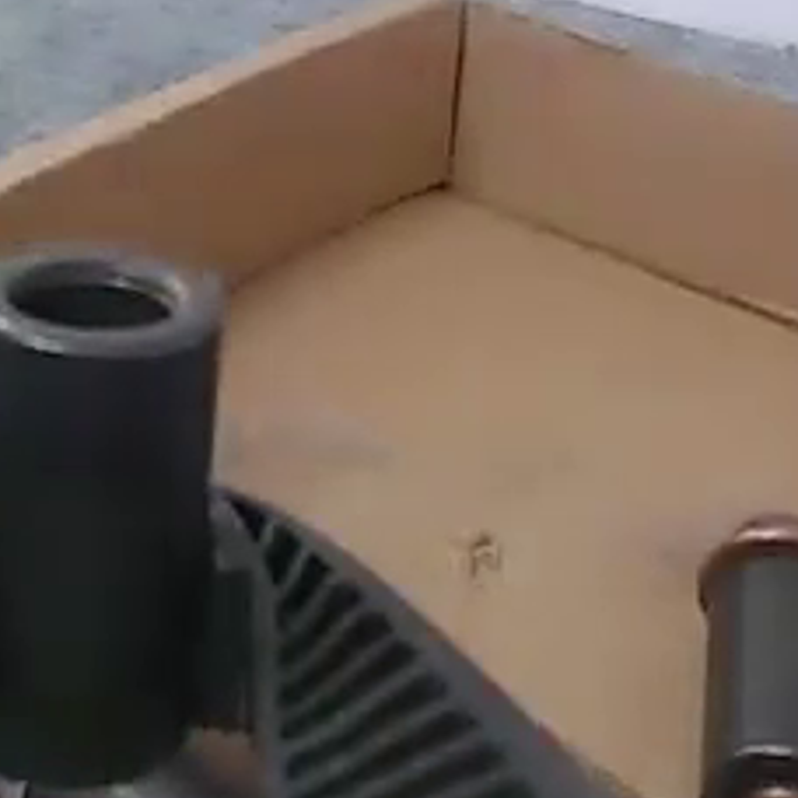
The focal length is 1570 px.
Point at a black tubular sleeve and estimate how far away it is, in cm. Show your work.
Location: (89, 421)
Edge pixels: (65, 786), (85, 250)
Apparent size = √((85 − 65)² + (786 − 250)²) = 536 px
True size ≈ 3.8 cm
Distance = focal length × true size ÷ apparent size = 1570 × 3.8 ÷ 536 = 11.1 cm
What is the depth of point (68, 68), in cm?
36.0
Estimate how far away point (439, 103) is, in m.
0.30
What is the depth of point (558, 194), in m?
0.30
